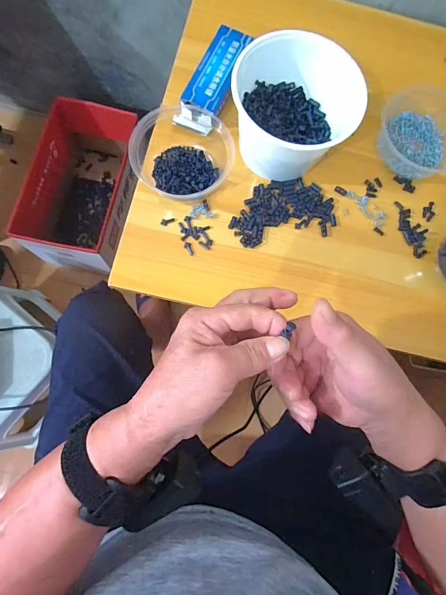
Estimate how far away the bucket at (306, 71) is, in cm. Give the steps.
Edges: (294, 30), (294, 179)
Actual size ≈ 20.5 cm
Size in pixels = 179 − 30 = 149 px
Focal length ≈ 340 px
Depth = focal length × actual size / size in pixels = 340 × 20.5 / 149 = 46.8 cm
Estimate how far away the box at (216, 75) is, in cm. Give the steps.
Edges: (234, 28), (199, 107)
Actual size ≈ 13.1 cm
Size in pixels = √((234 − 199)² + (107 − 28)²) = 86 px
Depth = focal length × actual size / size in pixels = 340 × 13.1 / 86 = 51.8 cm
